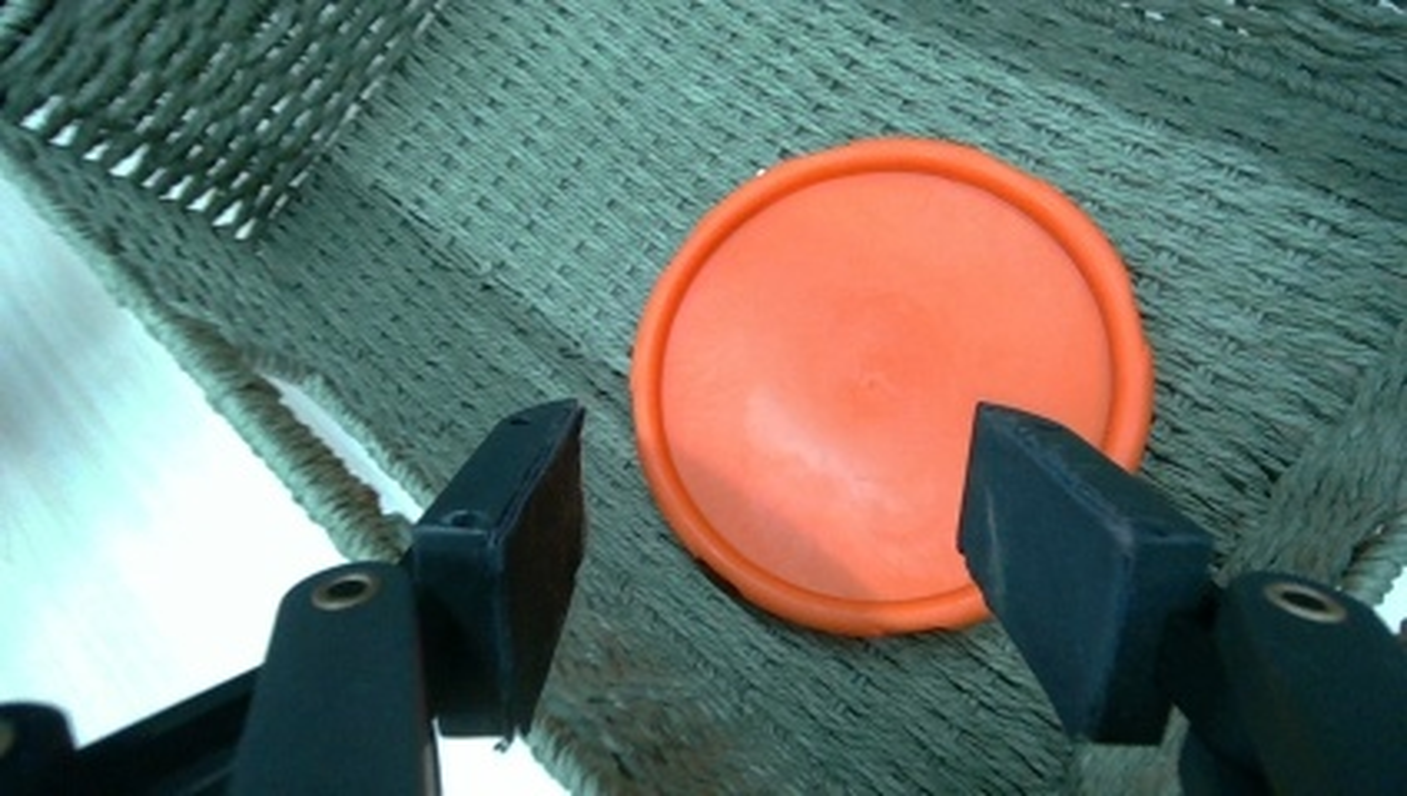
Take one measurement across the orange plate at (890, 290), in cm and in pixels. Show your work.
Real span ~ 15.0 cm
Opposite edges: (703, 563), (1063, 196)
Span in the image = sqrt((1063 - 703)**2 + (563 - 196)**2) = 514 px
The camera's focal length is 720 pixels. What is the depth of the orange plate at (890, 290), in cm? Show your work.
Distance from the camera = focal length * real span / span in the image = 720 * 15.0 / 514 = 21.0 cm
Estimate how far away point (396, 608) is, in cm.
6.5
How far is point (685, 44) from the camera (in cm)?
29.0
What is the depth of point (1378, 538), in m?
0.136
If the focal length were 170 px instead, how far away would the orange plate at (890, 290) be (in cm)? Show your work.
Distance from the camera = focal length * real span / span in the image = 170 * 15.0 / 514 = 5.0 cm
